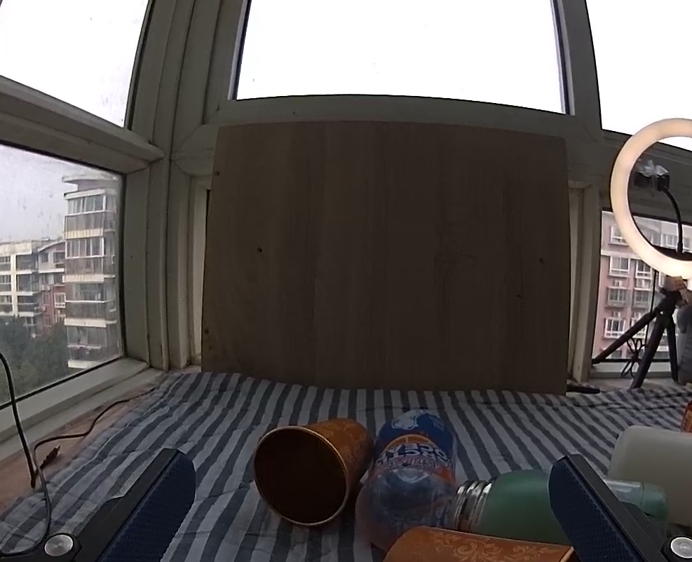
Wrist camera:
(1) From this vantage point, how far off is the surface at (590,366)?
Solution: 65.7 centimetres
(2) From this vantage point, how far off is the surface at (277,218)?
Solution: 62.2 centimetres
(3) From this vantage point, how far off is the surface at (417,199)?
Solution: 60.3 centimetres
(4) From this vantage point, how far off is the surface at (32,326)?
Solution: 45.2 centimetres
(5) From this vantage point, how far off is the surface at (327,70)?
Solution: 68.6 centimetres
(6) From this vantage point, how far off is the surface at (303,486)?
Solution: 29.1 centimetres
